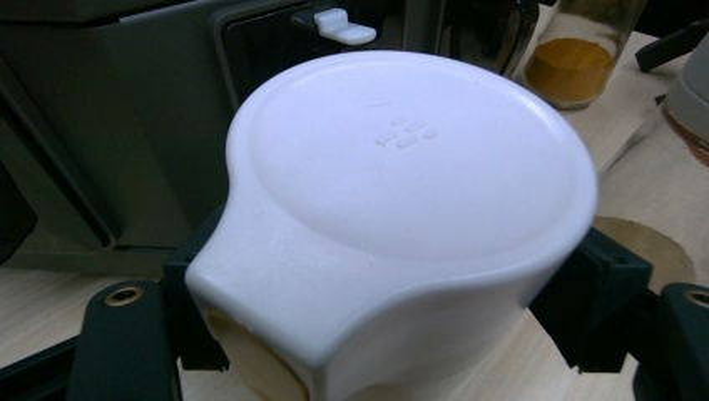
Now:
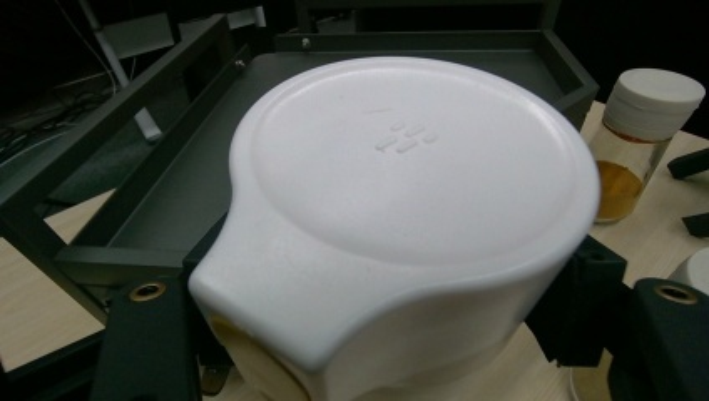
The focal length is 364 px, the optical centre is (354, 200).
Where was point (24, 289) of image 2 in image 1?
out of view
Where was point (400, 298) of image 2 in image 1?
moved
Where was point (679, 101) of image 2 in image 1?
out of view
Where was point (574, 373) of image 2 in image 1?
hidden
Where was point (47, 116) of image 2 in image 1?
out of view
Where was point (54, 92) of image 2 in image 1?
out of view
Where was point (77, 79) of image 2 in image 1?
out of view
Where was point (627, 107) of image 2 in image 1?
out of view
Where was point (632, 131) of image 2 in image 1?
out of view
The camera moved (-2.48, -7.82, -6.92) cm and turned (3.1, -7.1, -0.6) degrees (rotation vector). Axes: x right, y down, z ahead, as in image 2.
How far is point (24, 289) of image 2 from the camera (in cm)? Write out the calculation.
Same point in image 1: out of view, so can't triangulate
Depth by eye ~ 34.1 cm
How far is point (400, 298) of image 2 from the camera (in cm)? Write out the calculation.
Same point in image 1: it moved, so can't triangulate
Depth by eye ~ 5.5 cm
